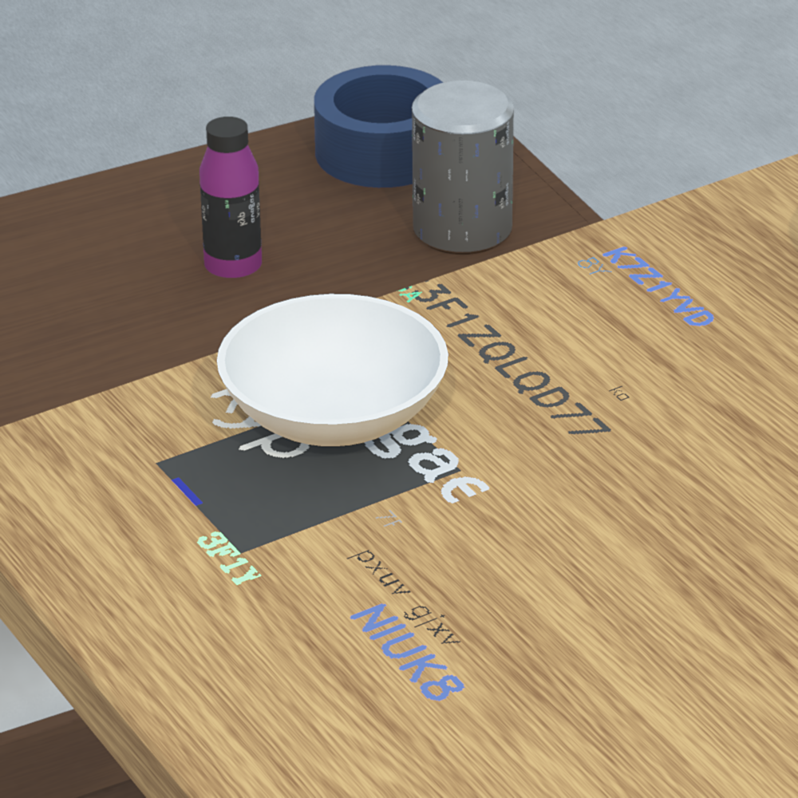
Does the camera see the point at 330,336 at a greater distance than the point at 108,313? Reply YES or NO. -> NO
Give me the depth of the bowl at 333,367. In meters, please. Roughly is fine. -> 1.3 m
Is the camera more than 4.6 m away from the point at 284,291? Reply YES or NO. -> NO
How far does the camera sit from the point at 566,432? In meters, please. Roughly is fine. -> 1.2 m
Tell me the distance between the bowl at 333,367 and the point at 108,313. In meters, please. Roughly is fine. -> 1.0 m
Less than 2.3 m from the camera: is that where the point at 646,396 is? Reply YES or NO. -> YES
